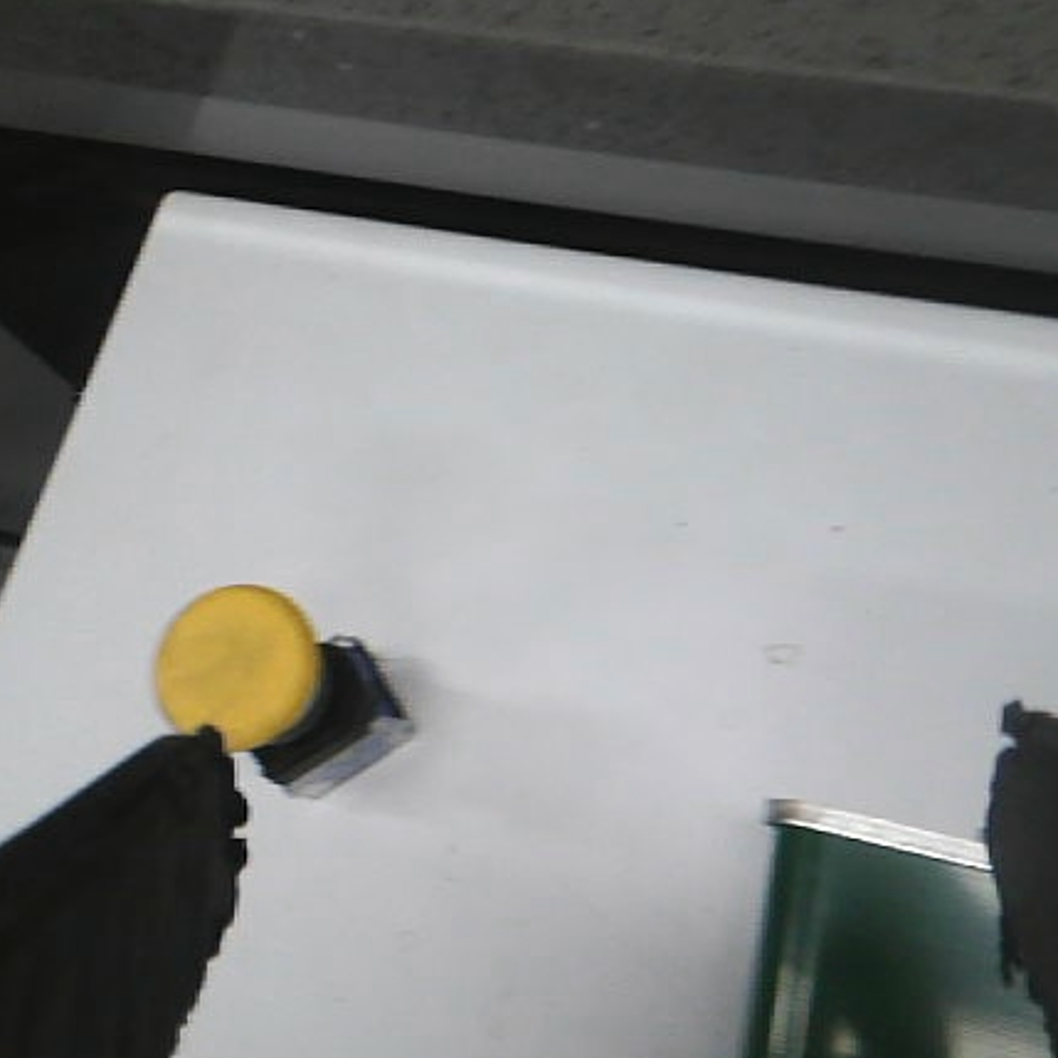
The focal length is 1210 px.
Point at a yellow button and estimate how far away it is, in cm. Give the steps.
Pixel: (240, 667)
Endpoints: (165, 635), (314, 695)
Size in the image = sqrt((314 - 165)^2 + (695 - 635)^2) = 161 px
Physical size ≈ 3.5 cm
Depth = focal length * physical size / size in the image = 1210 * 3.5 / 161 = 26.3 cm
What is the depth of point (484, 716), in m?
0.329
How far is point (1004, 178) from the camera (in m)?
0.316
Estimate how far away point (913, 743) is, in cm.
31.3
